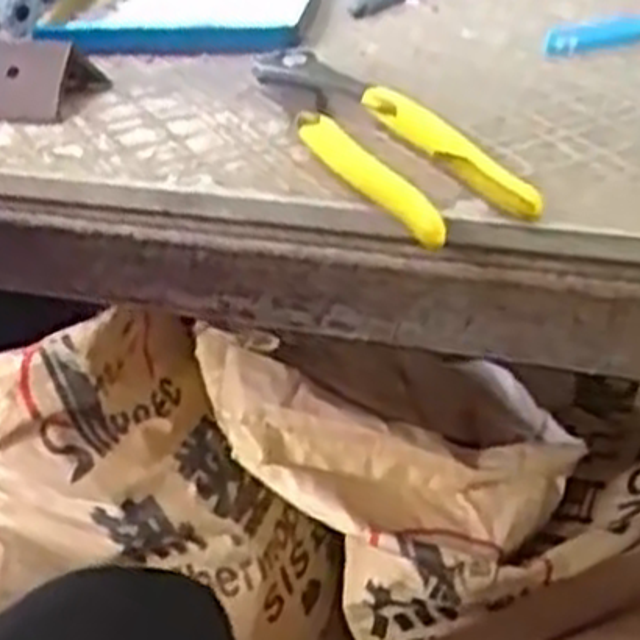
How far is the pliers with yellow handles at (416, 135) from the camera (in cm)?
43.2
